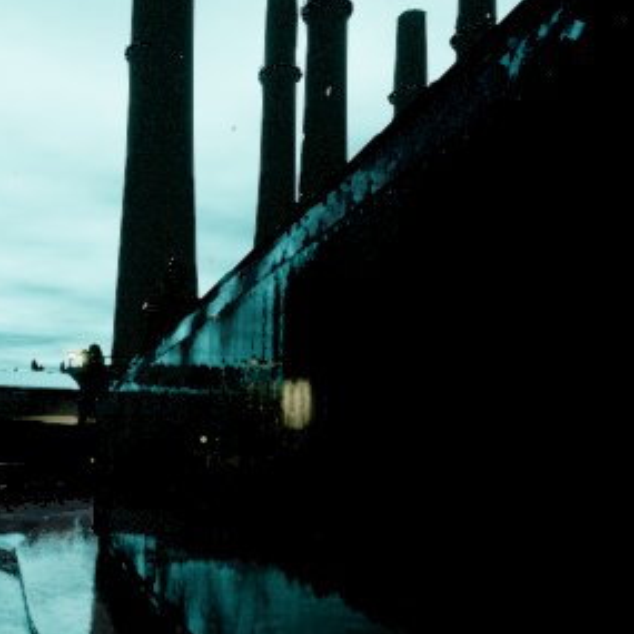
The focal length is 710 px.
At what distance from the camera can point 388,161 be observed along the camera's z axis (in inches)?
118

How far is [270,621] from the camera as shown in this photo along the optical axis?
146 inches

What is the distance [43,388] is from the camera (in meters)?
52.4

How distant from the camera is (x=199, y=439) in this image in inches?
218

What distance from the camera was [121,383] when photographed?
10311 mm

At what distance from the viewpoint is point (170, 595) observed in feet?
20.3
